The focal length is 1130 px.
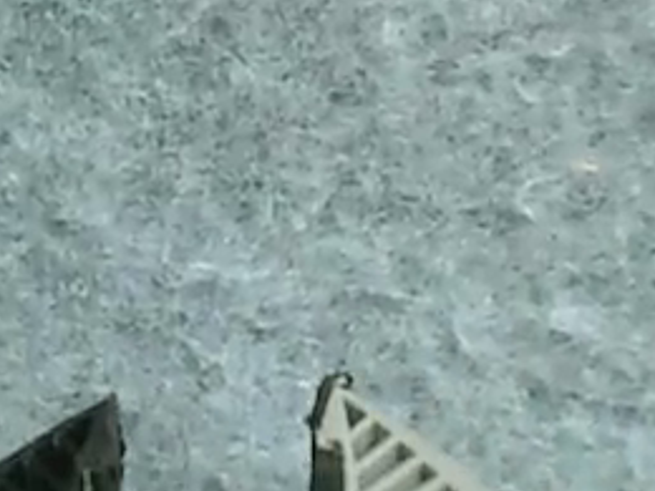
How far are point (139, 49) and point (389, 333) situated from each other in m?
0.05

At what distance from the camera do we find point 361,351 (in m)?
0.14

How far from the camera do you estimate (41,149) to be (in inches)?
5.55

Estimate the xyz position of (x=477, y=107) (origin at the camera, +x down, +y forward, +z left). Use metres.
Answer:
(-0.017, 0.142, -0.018)

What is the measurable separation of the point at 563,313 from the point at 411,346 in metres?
0.02

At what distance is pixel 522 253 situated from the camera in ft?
0.47

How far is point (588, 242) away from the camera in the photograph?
0.468 feet

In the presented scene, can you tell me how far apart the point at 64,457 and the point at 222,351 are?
0.03 metres

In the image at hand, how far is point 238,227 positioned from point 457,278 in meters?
0.03

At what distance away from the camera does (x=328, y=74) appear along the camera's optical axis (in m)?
0.14

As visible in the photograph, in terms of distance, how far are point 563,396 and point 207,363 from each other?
0.04m

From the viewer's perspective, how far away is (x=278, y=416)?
142 millimetres

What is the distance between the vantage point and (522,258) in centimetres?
14.3

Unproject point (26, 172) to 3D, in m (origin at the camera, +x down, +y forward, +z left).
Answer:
(-0.009, 0.141, 0.038)

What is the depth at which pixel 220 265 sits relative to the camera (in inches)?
5.59

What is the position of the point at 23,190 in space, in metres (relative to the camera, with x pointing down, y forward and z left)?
(-0.007, 0.141, 0.038)

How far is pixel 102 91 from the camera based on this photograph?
0.14 m

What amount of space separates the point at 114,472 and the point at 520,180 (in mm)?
60
